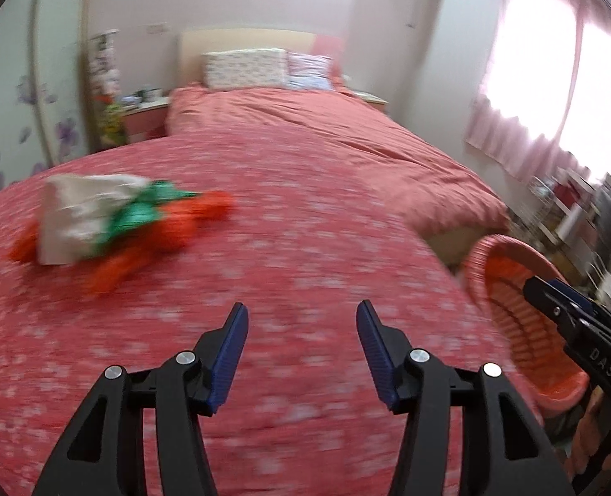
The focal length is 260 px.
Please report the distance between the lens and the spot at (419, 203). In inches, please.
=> 30.4
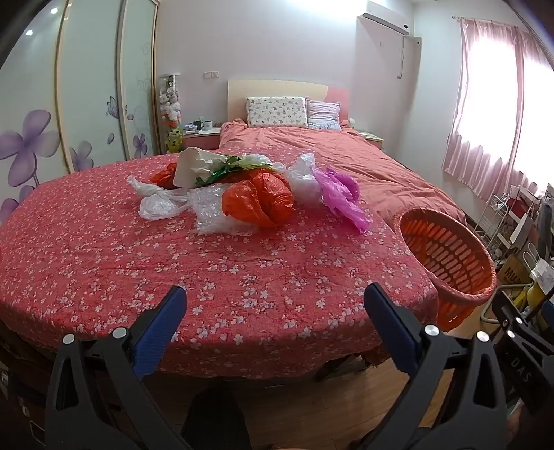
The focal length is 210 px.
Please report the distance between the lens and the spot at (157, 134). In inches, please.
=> 82.5
